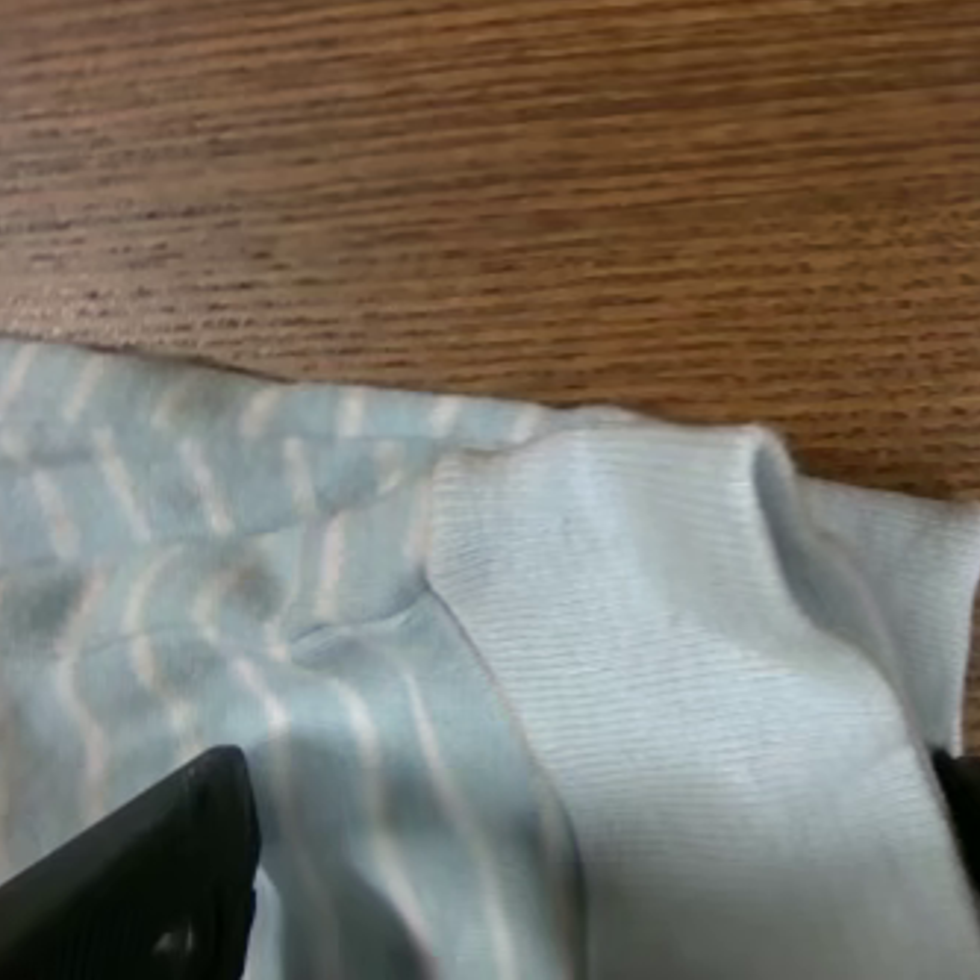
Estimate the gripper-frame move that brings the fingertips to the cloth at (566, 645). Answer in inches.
The fingertips need to go 0.2 inches to the left, 0.5 inches up and 0.3 inches forward.
